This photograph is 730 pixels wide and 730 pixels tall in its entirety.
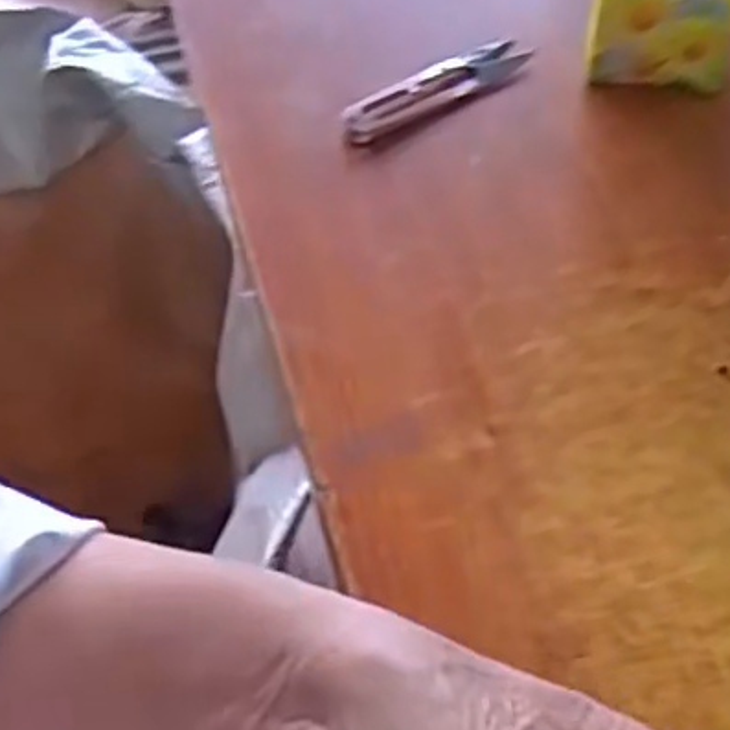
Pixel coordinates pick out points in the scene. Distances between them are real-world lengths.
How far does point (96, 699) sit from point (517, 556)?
0.521 feet

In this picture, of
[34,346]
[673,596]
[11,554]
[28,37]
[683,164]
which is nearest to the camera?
[11,554]

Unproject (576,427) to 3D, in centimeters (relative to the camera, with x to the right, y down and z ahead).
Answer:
(8.1, 2.4, 39.9)

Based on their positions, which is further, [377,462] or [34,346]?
[34,346]

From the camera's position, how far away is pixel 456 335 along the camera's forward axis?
0.424 m

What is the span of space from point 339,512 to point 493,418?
7.0 centimetres

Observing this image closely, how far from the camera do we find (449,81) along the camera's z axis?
0.502m

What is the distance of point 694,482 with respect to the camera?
383mm

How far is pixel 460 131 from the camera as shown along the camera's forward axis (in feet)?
1.601

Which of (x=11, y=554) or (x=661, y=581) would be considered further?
(x=661, y=581)

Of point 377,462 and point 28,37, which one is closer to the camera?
point 377,462

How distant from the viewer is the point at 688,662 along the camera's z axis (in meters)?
0.346

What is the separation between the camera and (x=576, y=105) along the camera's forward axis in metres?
0.488

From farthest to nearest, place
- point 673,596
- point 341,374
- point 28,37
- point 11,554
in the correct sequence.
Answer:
point 28,37 → point 341,374 → point 673,596 → point 11,554

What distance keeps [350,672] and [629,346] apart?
217mm

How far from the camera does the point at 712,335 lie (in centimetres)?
42.3

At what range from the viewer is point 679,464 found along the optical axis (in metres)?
0.387

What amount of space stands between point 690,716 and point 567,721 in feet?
0.362

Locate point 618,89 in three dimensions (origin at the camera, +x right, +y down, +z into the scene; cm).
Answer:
(12.1, -13.1, 49.6)

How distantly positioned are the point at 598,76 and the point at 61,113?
30.0 centimetres

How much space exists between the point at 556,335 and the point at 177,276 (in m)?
0.380

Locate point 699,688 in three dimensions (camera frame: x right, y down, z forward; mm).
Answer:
(110, 106, 341)

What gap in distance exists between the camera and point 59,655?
0.269m
